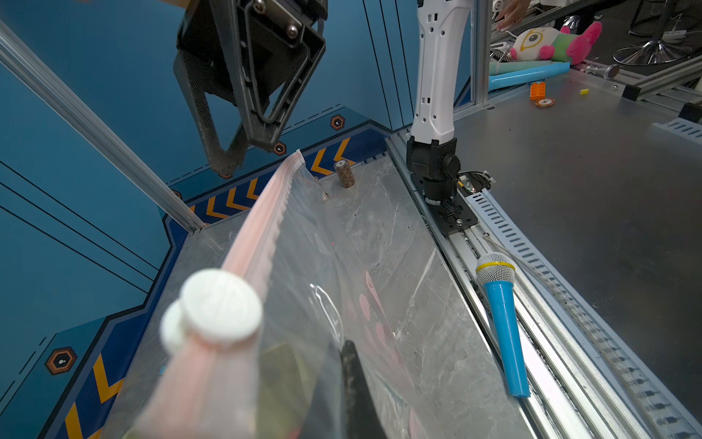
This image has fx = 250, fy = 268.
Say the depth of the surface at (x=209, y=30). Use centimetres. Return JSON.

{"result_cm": 15.7}

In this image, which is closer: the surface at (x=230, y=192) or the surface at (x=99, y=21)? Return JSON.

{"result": "surface at (x=99, y=21)"}

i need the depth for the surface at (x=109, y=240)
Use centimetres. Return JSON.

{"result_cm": 62.4}

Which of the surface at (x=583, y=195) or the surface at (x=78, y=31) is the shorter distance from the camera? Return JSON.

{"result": "surface at (x=583, y=195)"}

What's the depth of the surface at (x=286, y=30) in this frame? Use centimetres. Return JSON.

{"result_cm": 14.5}

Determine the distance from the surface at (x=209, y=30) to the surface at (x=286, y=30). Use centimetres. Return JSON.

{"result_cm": 5.4}

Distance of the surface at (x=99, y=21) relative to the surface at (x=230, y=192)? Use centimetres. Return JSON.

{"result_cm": 47.1}

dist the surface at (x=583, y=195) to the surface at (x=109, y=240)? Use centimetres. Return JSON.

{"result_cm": 104.5}

